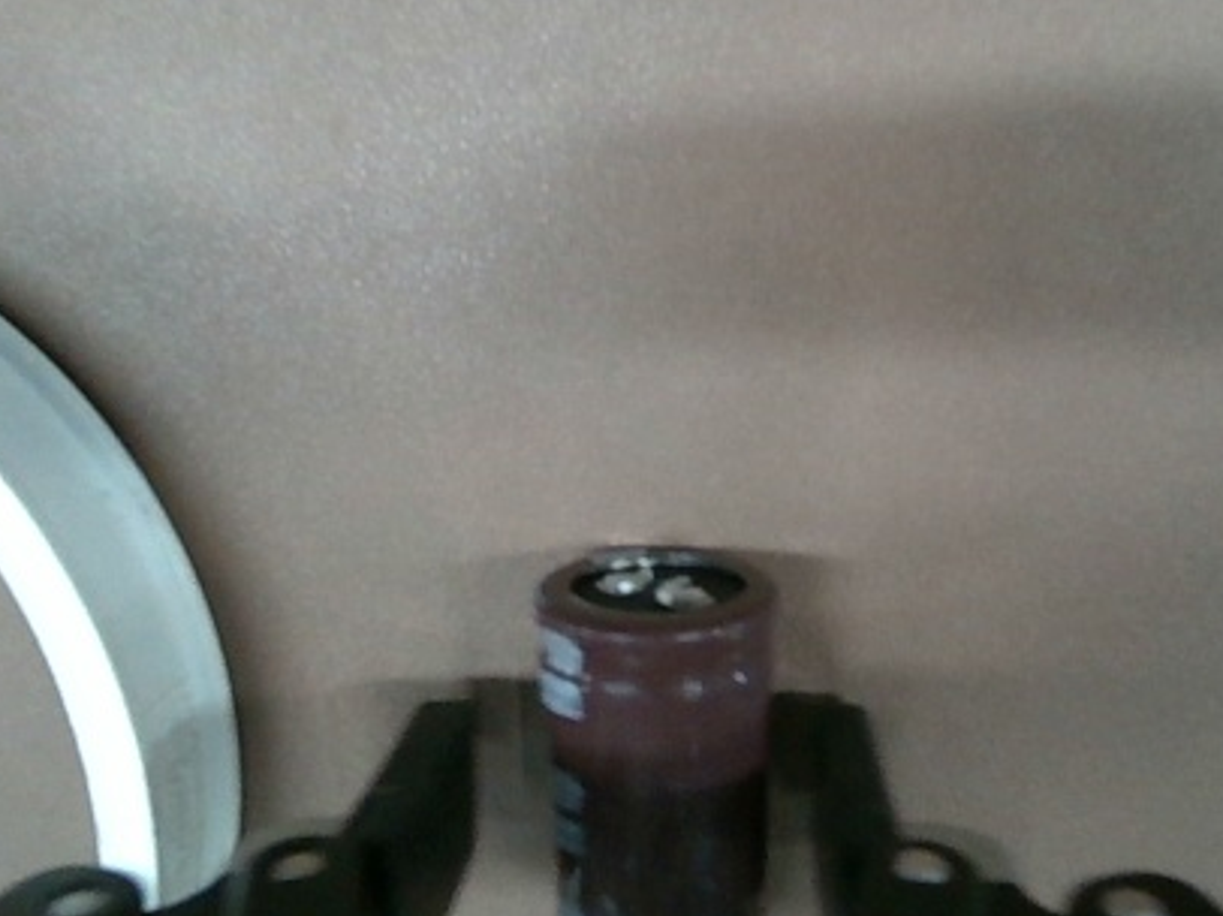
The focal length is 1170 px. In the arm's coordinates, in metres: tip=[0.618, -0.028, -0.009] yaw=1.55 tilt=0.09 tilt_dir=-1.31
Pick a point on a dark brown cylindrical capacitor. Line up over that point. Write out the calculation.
Dark brown cylindrical capacitor: pixel (658, 637)
Going straight down, the gripper lands at: (638, 806)
Offset right in the picture ≈ 0.008 m
Offset up in the picture ≈ 0.036 m
Picture right, in the arm's axes = (cos(yaw), sin(yaw)) = (cos(1.55), sin(1.55)) = (0.021, 1.000)
Picture up, in the arm's axes = (-sin(yaw), cos(yaw)) = (-1.000, 0.021)
Move = offset right × picture right + offset up × picture up = 0.008 × (0.021, 1.000) + 0.036 × (-1.000, 0.021) = (-0.036, 0.009) m
Target = tip + move = (0.618, -0.028) + (-0.036, 0.009) = (0.582, -0.019) m
Distance to move = √((-0.036)² + 0.009²) = 0.037 m
Lined up already (within 0.02 m)? 0.037 ≥ 0.02, so no
